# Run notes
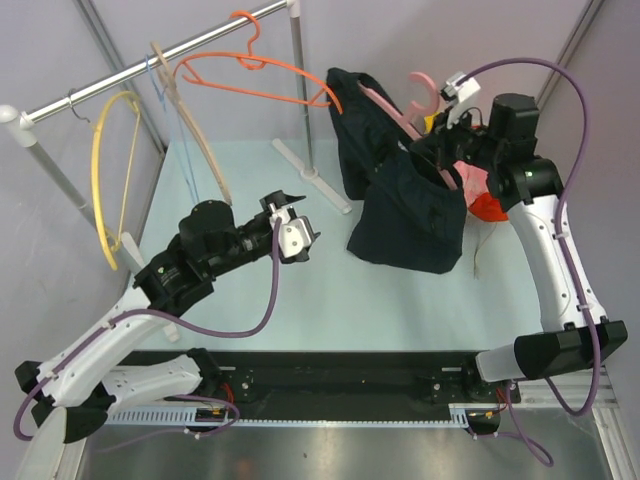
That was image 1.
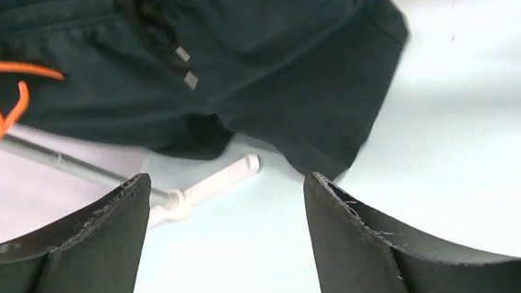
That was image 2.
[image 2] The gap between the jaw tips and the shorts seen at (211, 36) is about 204 mm.
